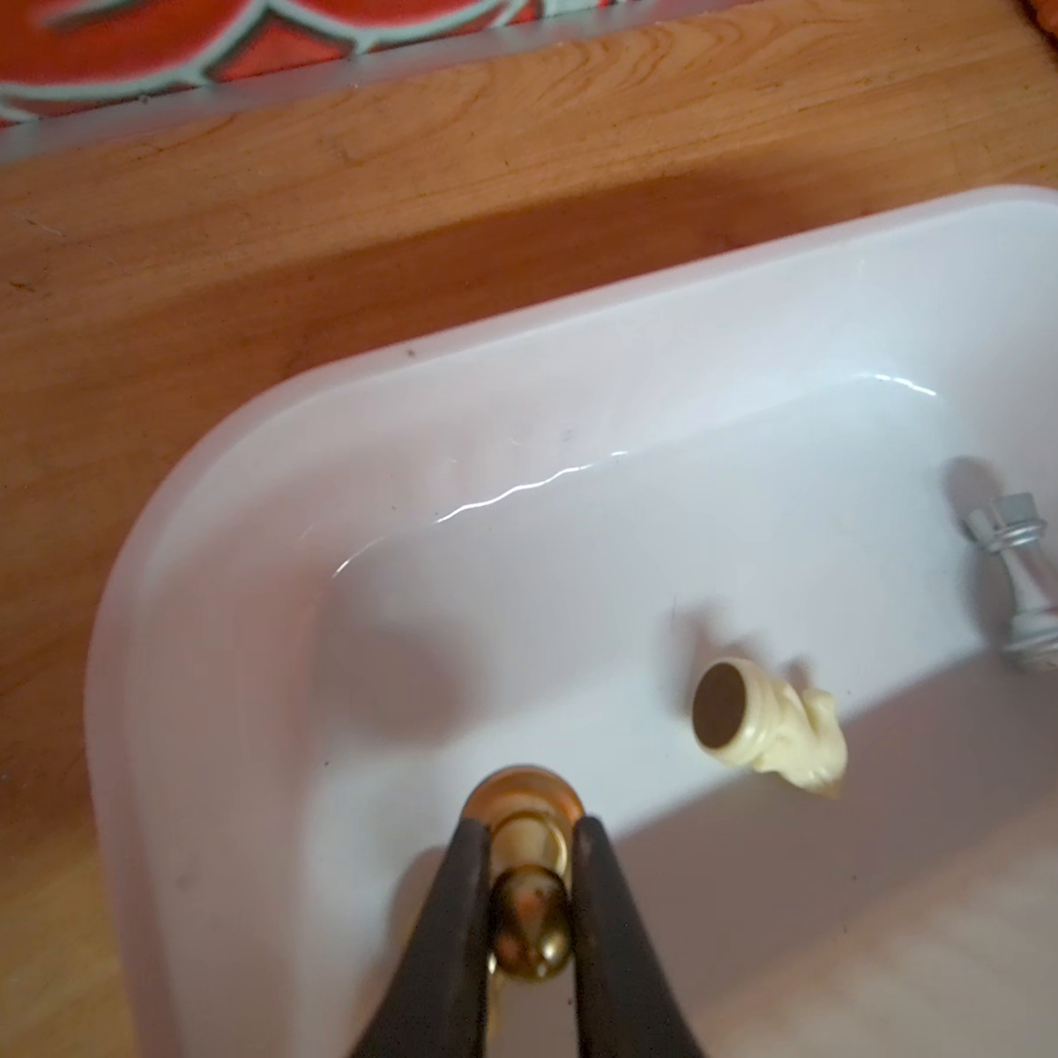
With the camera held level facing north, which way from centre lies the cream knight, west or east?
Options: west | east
east
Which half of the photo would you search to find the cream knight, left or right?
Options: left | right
right
